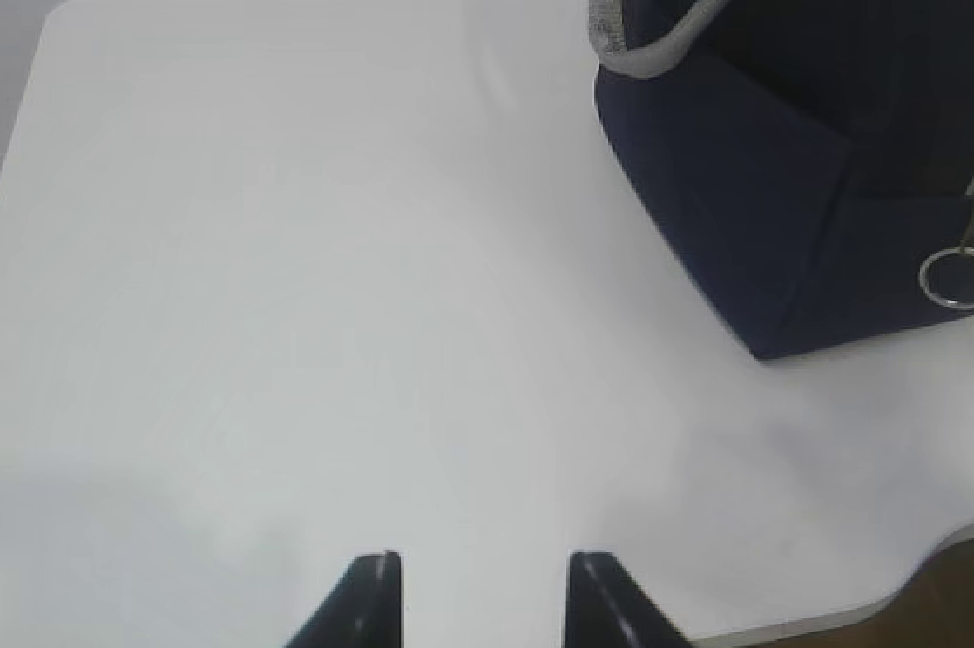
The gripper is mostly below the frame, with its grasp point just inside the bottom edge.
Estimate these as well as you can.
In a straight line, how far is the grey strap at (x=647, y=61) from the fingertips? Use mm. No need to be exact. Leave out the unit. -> 334
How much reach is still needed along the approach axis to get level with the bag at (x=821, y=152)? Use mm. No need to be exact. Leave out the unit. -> 228
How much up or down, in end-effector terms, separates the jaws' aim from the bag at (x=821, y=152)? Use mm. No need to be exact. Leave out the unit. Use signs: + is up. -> 44
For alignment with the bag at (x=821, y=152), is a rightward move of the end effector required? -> Yep
